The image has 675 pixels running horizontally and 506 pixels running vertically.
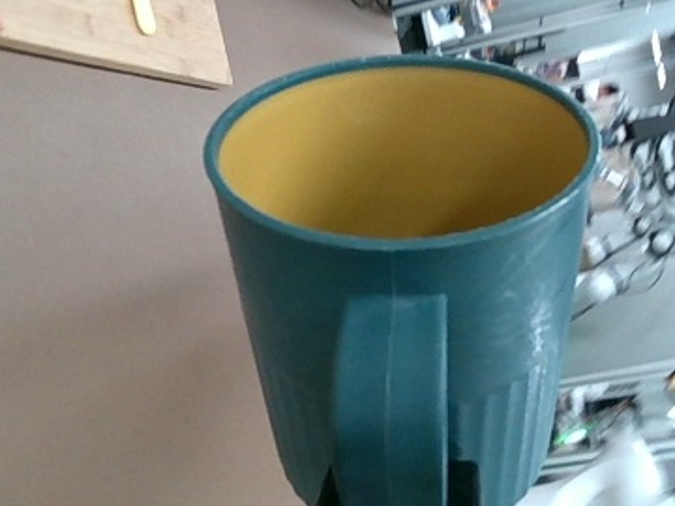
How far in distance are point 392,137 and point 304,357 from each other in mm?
66

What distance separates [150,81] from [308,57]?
0.47 m

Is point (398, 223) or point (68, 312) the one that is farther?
point (68, 312)

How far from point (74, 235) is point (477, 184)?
442 millimetres

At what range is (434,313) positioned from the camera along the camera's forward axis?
116 mm

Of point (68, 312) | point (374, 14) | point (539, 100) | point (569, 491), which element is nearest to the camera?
point (539, 100)

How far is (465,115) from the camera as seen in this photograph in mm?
174

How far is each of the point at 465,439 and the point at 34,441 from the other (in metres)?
0.42

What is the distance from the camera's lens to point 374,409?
0.359 feet

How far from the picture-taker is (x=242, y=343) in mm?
767

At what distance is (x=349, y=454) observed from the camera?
0.11m

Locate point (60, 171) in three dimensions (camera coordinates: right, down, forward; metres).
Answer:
(-0.198, -0.060, 0.561)

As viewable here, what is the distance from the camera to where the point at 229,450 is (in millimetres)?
708

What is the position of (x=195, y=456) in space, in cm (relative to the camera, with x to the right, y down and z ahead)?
(-11.8, 17.4, 65.4)

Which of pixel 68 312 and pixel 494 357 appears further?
pixel 68 312

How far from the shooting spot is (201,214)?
0.74 m

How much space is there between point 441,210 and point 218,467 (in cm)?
55.5

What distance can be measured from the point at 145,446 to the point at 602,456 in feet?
2.03

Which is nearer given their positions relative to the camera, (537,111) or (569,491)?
(537,111)

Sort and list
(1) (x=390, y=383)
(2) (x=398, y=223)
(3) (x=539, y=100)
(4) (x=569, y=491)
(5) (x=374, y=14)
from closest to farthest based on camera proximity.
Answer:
(1) (x=390, y=383) → (3) (x=539, y=100) → (2) (x=398, y=223) → (4) (x=569, y=491) → (5) (x=374, y=14)

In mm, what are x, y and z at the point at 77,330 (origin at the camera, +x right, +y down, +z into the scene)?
(-181, 55, 549)

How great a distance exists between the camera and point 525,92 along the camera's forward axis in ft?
0.54

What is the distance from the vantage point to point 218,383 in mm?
712
